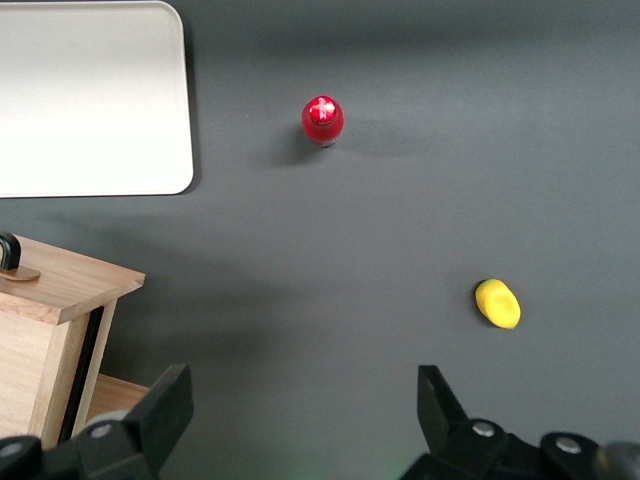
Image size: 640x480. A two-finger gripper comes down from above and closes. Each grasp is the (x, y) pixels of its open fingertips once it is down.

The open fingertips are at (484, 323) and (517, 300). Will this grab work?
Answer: Yes

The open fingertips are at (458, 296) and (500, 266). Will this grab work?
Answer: No

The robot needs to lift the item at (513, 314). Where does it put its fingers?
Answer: [[474, 314], [512, 289]]

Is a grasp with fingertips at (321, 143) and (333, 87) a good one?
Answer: Yes

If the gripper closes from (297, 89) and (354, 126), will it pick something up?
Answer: Yes

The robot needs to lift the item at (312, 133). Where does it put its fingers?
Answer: [[297, 113], [347, 122]]

